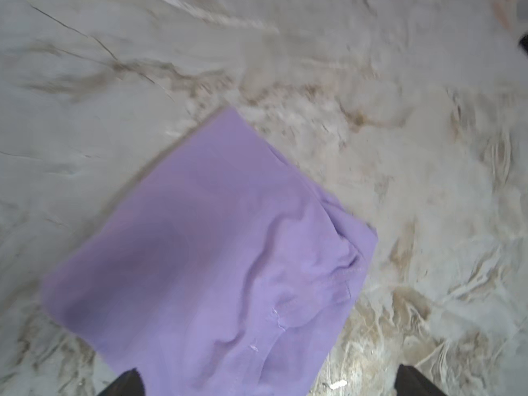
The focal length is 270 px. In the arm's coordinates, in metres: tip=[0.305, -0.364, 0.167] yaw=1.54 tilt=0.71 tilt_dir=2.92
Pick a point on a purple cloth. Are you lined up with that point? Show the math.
Purple cloth: at (208, 292)
Where the gripper would land, going straight down: (238, 332)
Offset right in the picture ~ -0.028 m
Offset up in the picture ~ 0.033 m
Picture right, in the arm's axes = (cos(yaw), sin(yaw)) = (cos(1.54), sin(1.54)) = (0.031, 1.000)
Picture up, in the arm's axes = (-sin(yaw), cos(yaw)) = (-1.000, 0.031)
Move = offset right * picture right + offset up * picture up = -0.028 * (0.031, 1.000) + 0.033 * (-1.000, 0.031) = (-0.034, -0.027) m
Goal = tip + move = (0.305, -0.364) + (-0.034, -0.027) = (0.271, -0.391) m
Distance to move = sqrt((-0.034)**2 + (-0.027)**2) = 0.043 m
Lined up (within 0.02 m)? 0.043 >= 0.02, so no
